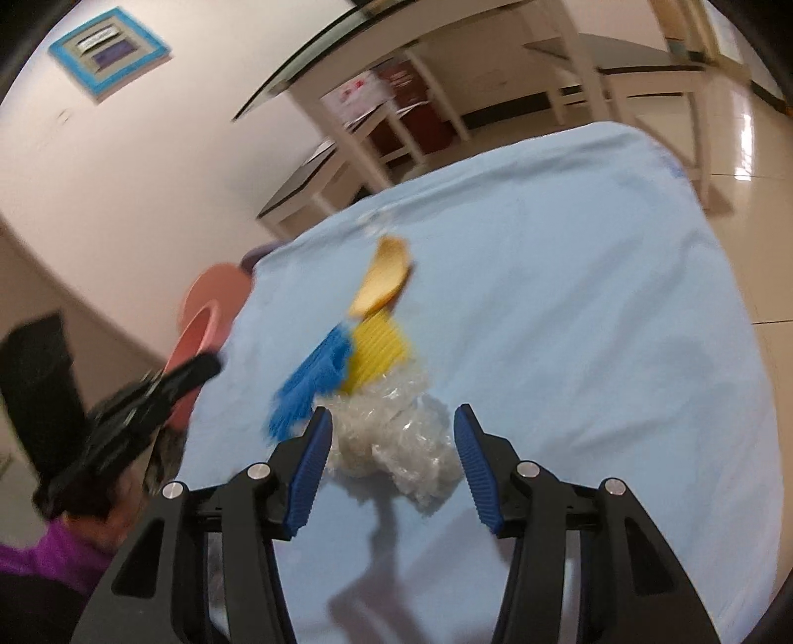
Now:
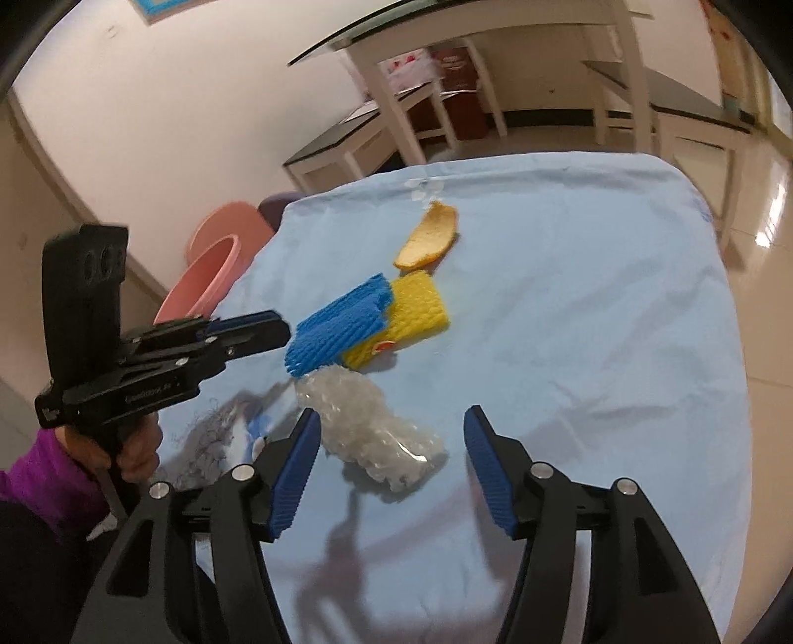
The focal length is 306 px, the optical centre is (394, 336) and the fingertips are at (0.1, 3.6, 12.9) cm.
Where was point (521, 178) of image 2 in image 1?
[470, 185]
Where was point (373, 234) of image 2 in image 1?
[333, 282]
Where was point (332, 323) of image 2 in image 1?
[300, 387]
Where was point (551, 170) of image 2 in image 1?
[500, 168]
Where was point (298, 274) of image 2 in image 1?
[273, 335]
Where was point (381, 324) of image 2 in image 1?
[342, 380]
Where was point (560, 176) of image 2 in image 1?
[510, 172]
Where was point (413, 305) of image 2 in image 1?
[372, 353]
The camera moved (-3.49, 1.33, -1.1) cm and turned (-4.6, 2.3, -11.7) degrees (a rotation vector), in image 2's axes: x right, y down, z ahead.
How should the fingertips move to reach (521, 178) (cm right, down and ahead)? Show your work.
In image 1: (470, 185)
Lens distortion: too large to triangulate
Depth by eye: about 24.2 cm
Right of the camera: about 12.0 cm
Down from the camera: about -14.9 cm
From the fingertips = (right, down, depth) - fingertips = (12.0, -14.9, 24.2) - (0.1, 3.6, 12.9) = (11.9, -18.5, 11.3) cm
Is that point where the fingertips would close? no
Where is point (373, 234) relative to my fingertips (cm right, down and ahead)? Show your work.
In image 1: (333, 282)
Lens distortion: small
With the camera's turn undone = (333, 282) rotated by (4.6, -2.3, 11.7) degrees = (334, 243)
Shift in x = 334 - 373 = -39 px
Pixels from centre = 334 - 394 = -60 px
Depth = (focal length * move right - pixels from centre * move ahead) / shift = (306 * (-3.49) - (-60) * (-1.1)) / (-39) = (-1067.94 - 66) / (-39) = -1133.94 / (-39) = 29.1 cm
Right of the camera: about -2.0 cm
Down from the camera: about -10.2 cm
From the fingertips = (right, down, depth) - fingertips = (-2.0, -10.2, 29.1) - (0.1, 3.6, 12.9) = (-2.1, -13.8, 16.2) cm
Is that point where the fingertips would close? no
